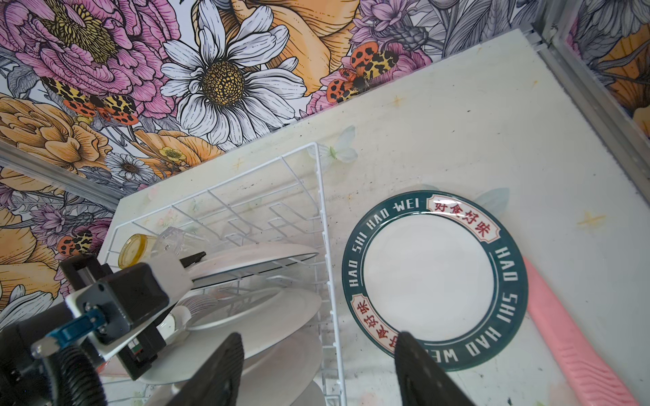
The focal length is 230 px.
<question>The yellow tumbler seen at (133, 250) sits on which side of the fingers, left or right?</question>
<answer>left</answer>
<question>fingertips to the dark-rimmed plate seen at (429, 274) under 10cm? Yes or no?</question>
<answer>no</answer>
<question>How far from the camera would you say the yellow tumbler seen at (133, 250) is?</question>
<answer>39.3cm</answer>
